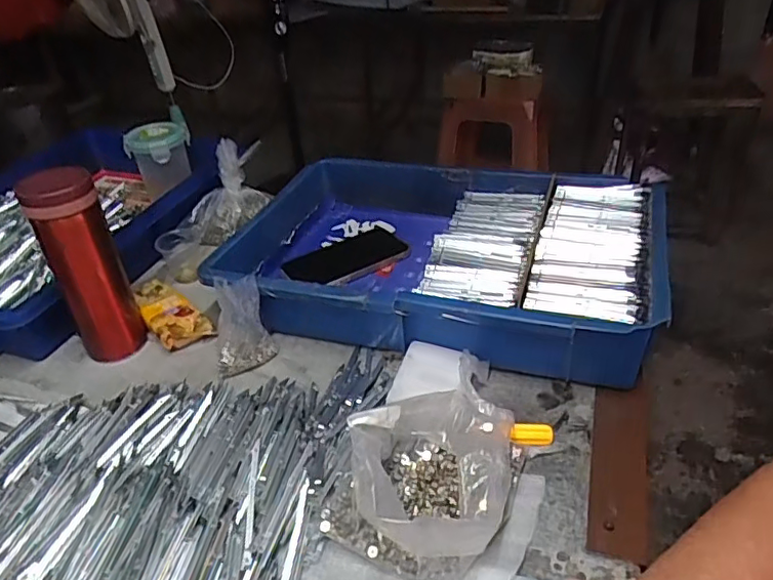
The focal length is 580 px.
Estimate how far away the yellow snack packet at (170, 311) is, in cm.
62.2
